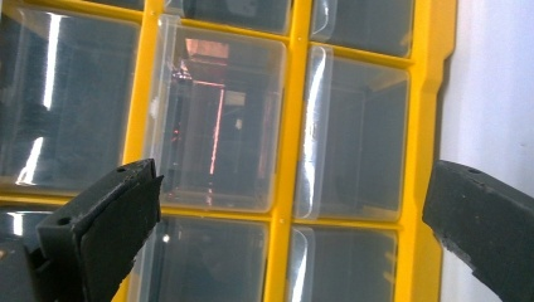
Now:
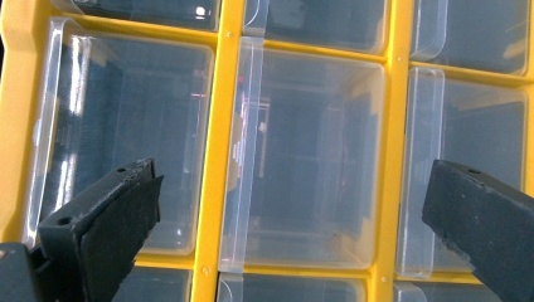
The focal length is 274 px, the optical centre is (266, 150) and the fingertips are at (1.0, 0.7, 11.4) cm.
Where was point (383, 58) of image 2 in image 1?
[286, 38]
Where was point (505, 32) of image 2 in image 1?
[395, 22]
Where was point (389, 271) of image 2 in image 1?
[287, 214]
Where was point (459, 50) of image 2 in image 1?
[354, 34]
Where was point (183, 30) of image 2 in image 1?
[114, 8]
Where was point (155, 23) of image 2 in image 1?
[90, 0]
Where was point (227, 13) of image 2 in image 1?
out of view
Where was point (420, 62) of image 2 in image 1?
[318, 42]
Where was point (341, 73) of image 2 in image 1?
[251, 51]
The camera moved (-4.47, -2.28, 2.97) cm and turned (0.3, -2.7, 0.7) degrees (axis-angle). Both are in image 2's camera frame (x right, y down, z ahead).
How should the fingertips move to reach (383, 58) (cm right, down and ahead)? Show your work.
Match in image 1: (286, 38)
Lens distortion: small
Corrected for the turn = (286, 38) rotated by (-0.3, 2.7, -0.7) degrees = (298, 39)
Shift in x = 298 − 383 = -85 px
Pixels from centre = 298 − 266 = 32 px
Depth = (focal length × move right − pixels from centre × move ahead) / shift = (274 × (-4.47) − 32 × 2.97) / (-85) = (-1224.78 − 95.04) / (-85) = -1319.82 / (-85) = 15.5 cm
Right of the camera = (x − centre x) × depth / focal length = (383 − 266) × 15.5 / 274 = 6.6 cm
Down from the camera = (y − centre y) × depth / focal length = (58 − 150) × 15.5 / 274 = -5.2 cm
Offset = (right, down, depth) − fingertips = (6.6, -5.2, 15.5) − (1.0, 0.7, 11.4) = (5.6, -5.9, 4.1) cm
Between the fingers? no
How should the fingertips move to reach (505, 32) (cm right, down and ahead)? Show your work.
Match in image 1: (395, 22)
Lens distortion: small
Corrected for the turn = (395, 22) rotated by (-0.3, 2.7, -0.7) degrees = (409, 19)
Shift in x = 409 − 505 = -96 px
Pixels from centre = 409 − 266 = 143 px
Depth = (focal length × move right − pixels from centre × move ahead) / shift = (274 × (-4.47) − 143 × 2.97) / (-96) = (-1224.78 − 424.71) / (-96) = -1649.49 / (-96) = 17.2 cm
Right of the camera ≈ 15.1 cm
Down from the camera ≈ -7.5 cm
Offset = (right, down, depth) − fingertips = (15.1, -7.5, 17.2) − (1.0, 0.7, 11.4) = (14.1, -8.2, 5.8) cm
Between the fingers? no
